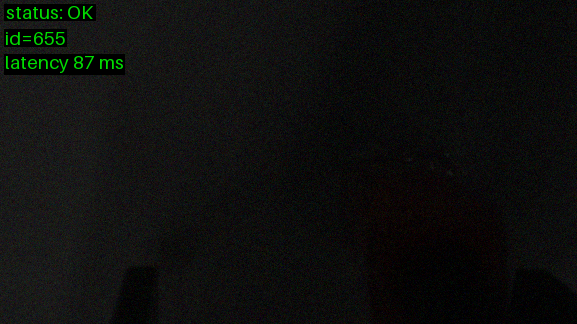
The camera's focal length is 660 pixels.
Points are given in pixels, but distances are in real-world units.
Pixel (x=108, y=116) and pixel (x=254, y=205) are 0.045 metres apart.
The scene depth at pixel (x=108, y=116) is 0.167 metres.
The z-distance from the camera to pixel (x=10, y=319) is 0.184 metres.
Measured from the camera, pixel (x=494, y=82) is 0.168 metres away.
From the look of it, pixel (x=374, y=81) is 0.167 metres from the camera.
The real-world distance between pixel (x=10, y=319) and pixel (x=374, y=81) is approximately 0.123 metres.
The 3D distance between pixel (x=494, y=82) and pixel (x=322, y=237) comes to 0.057 metres.
